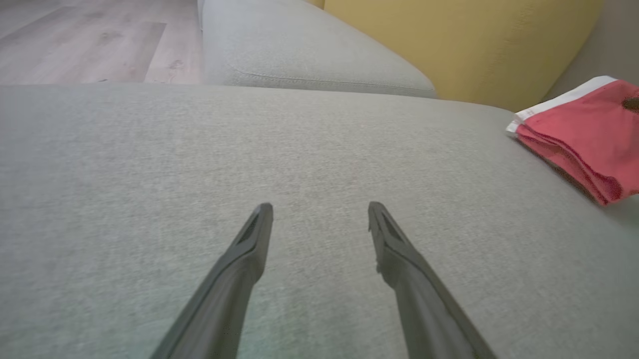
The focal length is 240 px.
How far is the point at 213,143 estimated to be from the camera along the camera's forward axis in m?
0.188

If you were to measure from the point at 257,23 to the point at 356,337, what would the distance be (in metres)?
0.736

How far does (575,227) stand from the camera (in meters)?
0.212

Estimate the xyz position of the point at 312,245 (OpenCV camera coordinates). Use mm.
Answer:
(-4, 31, 139)

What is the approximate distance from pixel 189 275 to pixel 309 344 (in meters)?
0.064

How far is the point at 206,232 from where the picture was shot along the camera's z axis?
13.2 centimetres

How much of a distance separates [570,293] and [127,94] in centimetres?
40.0

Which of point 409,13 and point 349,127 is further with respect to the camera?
point 409,13

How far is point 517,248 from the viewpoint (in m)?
0.174

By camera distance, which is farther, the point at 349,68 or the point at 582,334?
the point at 349,68

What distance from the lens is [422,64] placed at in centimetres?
72.5

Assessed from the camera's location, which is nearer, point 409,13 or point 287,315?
point 287,315

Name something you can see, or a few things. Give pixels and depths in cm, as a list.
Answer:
- wooden floor [74, 45]: 115.5 cm

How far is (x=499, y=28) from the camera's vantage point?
533 millimetres

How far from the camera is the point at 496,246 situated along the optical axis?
0.170m

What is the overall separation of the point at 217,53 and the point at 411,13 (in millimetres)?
617

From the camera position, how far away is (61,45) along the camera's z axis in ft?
3.672

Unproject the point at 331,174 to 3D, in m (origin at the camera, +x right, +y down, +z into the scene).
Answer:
(0.009, -0.012, 0.186)
